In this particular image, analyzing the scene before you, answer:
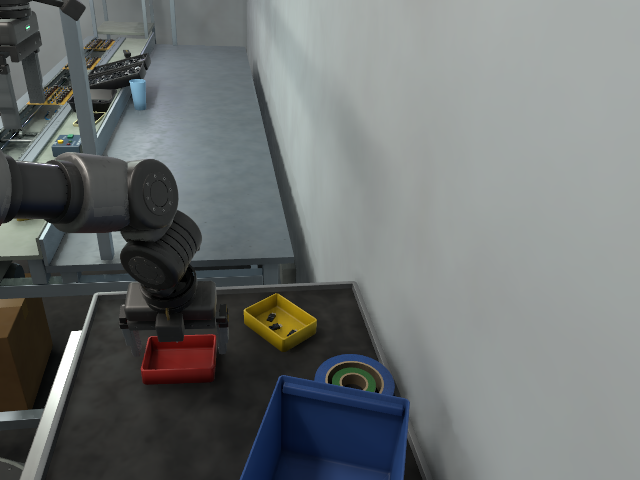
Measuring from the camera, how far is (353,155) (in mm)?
1011

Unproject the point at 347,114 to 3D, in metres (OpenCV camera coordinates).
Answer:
(0.053, -0.241, 1.049)

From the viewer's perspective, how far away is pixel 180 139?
7.101 ft

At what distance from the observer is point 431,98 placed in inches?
24.71

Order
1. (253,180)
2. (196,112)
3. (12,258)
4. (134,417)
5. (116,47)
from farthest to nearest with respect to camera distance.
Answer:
(116,47) > (196,112) > (253,180) > (12,258) > (134,417)

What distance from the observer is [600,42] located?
34.6cm

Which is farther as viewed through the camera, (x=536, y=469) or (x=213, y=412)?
(x=213, y=412)

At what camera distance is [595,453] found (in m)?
0.36

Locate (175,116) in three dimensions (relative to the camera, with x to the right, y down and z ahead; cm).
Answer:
(-63.6, -54.4, 240.9)

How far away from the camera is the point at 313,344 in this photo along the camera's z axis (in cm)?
86.6

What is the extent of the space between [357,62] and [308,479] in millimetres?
677

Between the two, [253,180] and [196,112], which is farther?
[196,112]

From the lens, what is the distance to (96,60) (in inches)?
119.93

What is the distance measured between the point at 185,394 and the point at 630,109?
2.109 feet

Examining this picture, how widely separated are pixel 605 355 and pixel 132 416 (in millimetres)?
590

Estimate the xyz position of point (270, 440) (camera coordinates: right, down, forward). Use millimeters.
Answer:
(-55, 224, 611)

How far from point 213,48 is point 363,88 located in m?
3.08

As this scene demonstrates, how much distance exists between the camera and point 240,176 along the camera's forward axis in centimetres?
188.6

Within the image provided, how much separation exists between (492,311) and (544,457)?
0.13 metres

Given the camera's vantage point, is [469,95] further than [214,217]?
No

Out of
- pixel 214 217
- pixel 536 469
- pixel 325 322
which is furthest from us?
pixel 214 217

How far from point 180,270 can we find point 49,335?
1761 millimetres

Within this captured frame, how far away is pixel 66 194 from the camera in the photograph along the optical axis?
49.9cm
